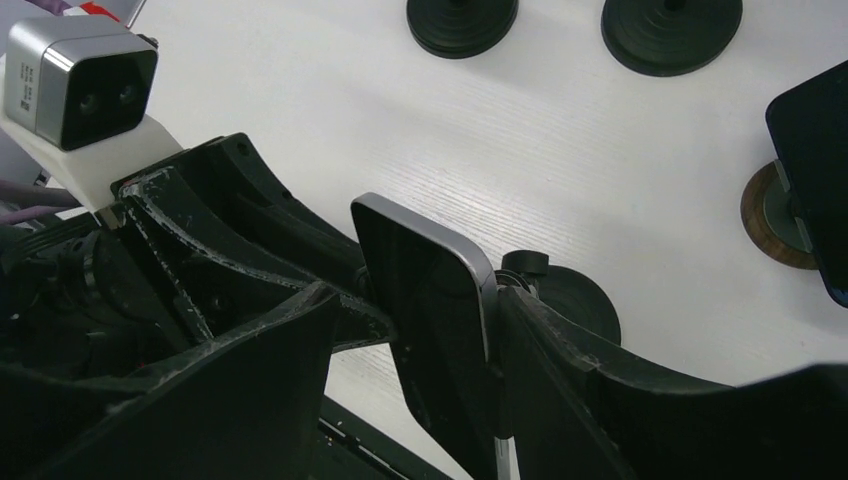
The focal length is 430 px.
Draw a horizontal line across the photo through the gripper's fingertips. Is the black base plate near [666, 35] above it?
Yes.
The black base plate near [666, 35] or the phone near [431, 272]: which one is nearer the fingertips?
The phone.
